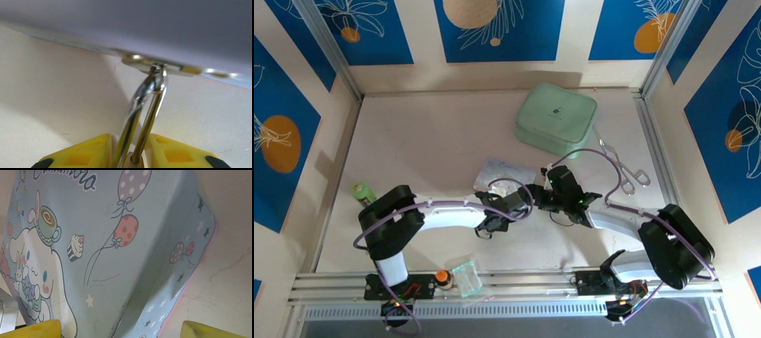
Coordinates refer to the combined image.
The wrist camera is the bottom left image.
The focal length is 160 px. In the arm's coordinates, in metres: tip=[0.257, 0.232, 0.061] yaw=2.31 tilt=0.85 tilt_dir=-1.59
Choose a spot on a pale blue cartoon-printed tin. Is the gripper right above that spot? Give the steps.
Pale blue cartoon-printed tin: at (112, 253)
Where the gripper would land: (122, 328)
Error right in the picture ~ 0.015 m (measured parallel to the ground, though from here the point appears left of the landing spot)
Error up in the picture ~ 0.038 m
Picture right, in the arm's axes = (cos(yaw), sin(yaw)) = (cos(2.31), sin(2.31)) = (-0.674, 0.739)
Picture up, in the arm's axes = (-sin(yaw), cos(yaw)) = (-0.739, -0.674)
Move = error right * picture right + error up * picture up = 0.015 * (-0.674, 0.739) + 0.038 * (-0.739, -0.674) = (-0.038, -0.015) m
New position = tip + move = (0.257, 0.232) + (-0.038, -0.015) = (0.219, 0.217) m
Distance to move = sqrt((-0.038)**2 + (-0.015)**2) = 0.041 m
Lined up (within 0.02 m)? 0.041 >= 0.02, so no
